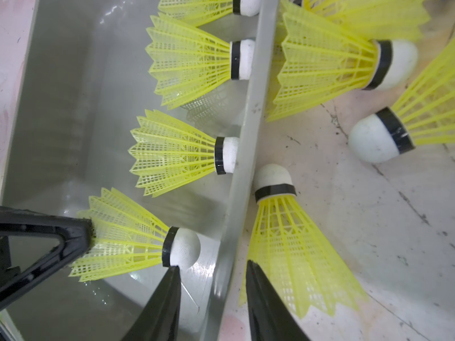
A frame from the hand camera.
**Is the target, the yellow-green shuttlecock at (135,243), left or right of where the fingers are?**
left

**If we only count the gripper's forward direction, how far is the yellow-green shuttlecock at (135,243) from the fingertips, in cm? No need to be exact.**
3

